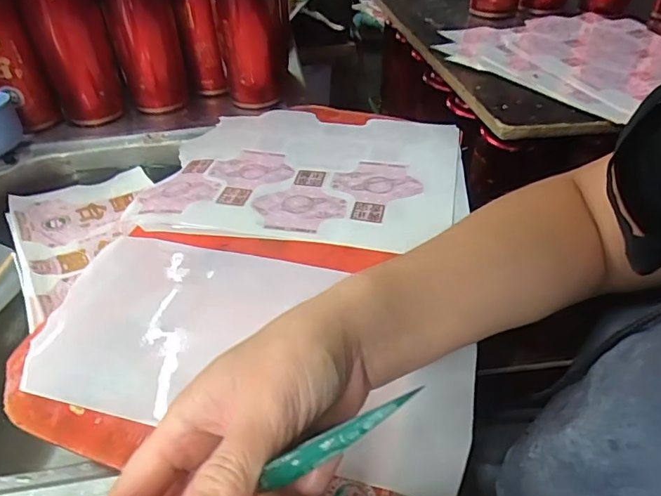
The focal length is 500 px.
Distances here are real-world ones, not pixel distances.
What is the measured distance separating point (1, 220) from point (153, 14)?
304mm

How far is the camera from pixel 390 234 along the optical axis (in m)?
0.45

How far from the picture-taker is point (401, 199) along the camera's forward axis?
48.9cm

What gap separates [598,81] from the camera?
605mm

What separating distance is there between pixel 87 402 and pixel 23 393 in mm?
45

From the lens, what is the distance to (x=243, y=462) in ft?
0.59

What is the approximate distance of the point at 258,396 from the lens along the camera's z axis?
7.74 inches

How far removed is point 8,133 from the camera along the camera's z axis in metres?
0.54

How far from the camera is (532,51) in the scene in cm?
69.0

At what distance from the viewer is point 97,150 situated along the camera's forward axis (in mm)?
592

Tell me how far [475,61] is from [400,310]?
496 millimetres

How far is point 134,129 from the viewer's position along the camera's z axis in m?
0.63

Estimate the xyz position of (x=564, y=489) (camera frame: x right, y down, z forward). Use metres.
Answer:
(0.109, 0.113, 0.235)

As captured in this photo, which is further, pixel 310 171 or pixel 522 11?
pixel 522 11

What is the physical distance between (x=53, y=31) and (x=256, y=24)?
0.892ft

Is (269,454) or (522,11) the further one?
(522,11)

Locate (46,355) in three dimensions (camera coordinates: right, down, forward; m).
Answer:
(-0.195, 0.074, 0.336)

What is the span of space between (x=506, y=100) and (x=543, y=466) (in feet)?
1.41

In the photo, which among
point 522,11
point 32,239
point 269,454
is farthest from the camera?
point 522,11

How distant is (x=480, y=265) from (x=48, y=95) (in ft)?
1.87

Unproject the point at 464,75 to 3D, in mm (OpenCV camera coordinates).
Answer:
(164, -211, 621)

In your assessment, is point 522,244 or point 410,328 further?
point 522,244

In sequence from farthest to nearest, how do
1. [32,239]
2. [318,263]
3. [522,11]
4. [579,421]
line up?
[522,11]
[32,239]
[318,263]
[579,421]
